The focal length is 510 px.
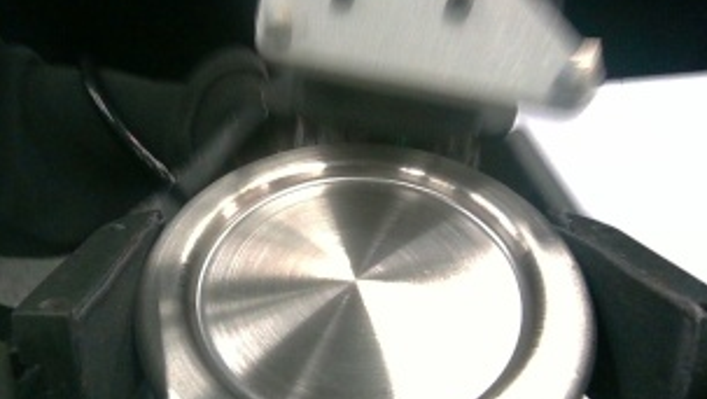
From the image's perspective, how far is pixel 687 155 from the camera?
430mm

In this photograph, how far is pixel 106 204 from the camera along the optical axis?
311mm

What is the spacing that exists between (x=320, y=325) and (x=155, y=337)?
0.023 m

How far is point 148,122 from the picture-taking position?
11.04 inches

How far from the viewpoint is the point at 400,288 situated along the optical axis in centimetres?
7.7

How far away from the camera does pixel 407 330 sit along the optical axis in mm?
72

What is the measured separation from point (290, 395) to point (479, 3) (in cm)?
7.6

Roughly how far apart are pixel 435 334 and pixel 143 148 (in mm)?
249

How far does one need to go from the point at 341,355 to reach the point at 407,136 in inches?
2.68

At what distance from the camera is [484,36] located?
0.316ft

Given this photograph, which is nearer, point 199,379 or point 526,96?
point 199,379

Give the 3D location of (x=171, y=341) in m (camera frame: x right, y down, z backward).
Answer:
(-0.025, 0.020, -0.067)

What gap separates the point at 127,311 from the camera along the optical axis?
72mm

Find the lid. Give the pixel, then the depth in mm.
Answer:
(360, 306), 74 mm

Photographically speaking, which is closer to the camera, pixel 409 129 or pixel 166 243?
pixel 166 243

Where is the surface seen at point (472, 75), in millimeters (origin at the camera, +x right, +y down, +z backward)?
(21, -22, -95)

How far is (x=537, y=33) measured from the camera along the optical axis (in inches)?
3.77
